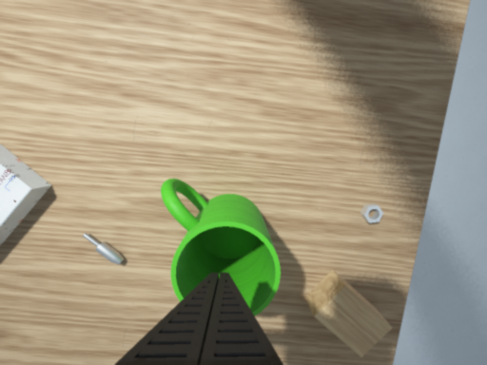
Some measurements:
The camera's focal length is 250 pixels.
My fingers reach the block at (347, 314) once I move 11 centimetres to the right, 9 centimetres down and 10 centimetres forward.
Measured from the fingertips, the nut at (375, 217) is 19 centimetres away.
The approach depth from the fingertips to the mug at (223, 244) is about 13 centimetres.
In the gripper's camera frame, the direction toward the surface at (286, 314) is down.
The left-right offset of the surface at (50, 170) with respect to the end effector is 17 centimetres to the left.
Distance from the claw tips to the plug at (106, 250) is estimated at 17 centimetres.
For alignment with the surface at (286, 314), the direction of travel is right.
